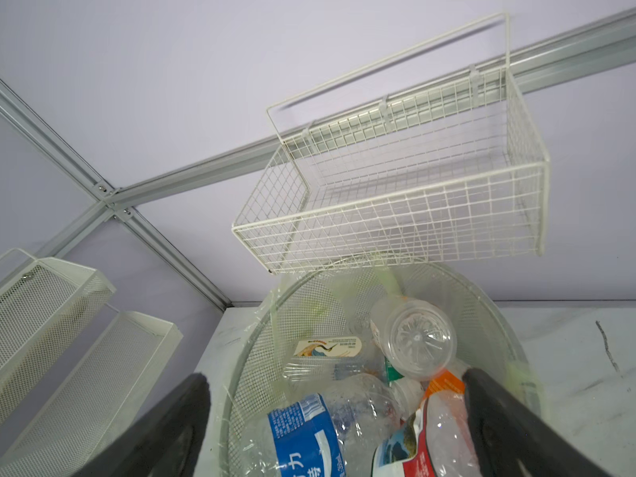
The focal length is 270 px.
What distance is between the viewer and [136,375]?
0.615 metres

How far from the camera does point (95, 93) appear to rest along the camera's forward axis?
0.442m

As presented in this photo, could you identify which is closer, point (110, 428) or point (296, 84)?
point (296, 84)

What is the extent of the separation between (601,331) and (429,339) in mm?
385

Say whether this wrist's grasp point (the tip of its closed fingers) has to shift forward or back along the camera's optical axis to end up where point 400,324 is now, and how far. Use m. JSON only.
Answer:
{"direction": "forward", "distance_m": 0.133}

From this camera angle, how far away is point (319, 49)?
0.291m

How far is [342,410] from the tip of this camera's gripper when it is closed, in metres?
0.156

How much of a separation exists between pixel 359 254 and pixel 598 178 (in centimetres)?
30.0

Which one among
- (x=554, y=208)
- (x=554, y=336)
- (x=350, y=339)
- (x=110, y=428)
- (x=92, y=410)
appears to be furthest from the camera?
(x=92, y=410)

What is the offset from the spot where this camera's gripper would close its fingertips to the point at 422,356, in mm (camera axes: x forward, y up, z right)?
(121, -42, 82)

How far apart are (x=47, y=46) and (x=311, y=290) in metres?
0.510

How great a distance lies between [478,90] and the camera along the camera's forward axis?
0.858ft

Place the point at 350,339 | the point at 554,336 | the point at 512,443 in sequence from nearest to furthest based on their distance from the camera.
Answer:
the point at 512,443
the point at 350,339
the point at 554,336

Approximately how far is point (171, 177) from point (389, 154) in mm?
393

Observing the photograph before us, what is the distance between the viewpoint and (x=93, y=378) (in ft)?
1.827

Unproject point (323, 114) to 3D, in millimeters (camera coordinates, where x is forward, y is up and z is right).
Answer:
(343, 151, 8)

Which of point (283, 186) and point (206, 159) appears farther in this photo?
point (206, 159)

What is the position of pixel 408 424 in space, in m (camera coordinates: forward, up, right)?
(0.188, -0.122, 0.065)

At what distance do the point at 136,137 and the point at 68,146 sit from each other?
0.626ft

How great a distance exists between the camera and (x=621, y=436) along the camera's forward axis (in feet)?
1.041

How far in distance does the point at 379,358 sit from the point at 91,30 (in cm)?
53.2

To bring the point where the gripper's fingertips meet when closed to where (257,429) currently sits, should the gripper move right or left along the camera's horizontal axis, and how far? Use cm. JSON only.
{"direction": "left", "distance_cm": 5.3}

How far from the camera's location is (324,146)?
0.359m

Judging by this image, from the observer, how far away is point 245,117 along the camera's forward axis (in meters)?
0.382

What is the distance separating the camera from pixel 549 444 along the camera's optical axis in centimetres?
5.9

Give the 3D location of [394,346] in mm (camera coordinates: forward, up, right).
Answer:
(226, -86, 66)

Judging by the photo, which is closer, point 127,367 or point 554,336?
point 554,336
